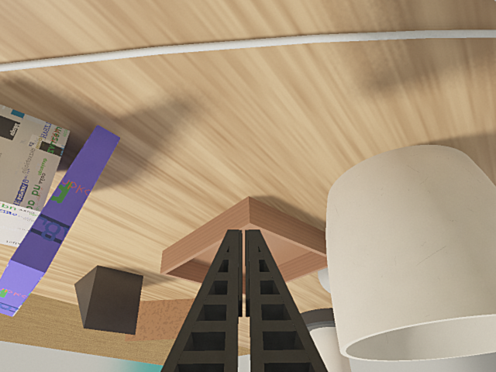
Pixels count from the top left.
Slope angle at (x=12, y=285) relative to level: 11 deg
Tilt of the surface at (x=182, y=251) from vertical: 0 deg
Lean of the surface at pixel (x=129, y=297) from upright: 0 deg
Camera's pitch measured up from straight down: 55 deg
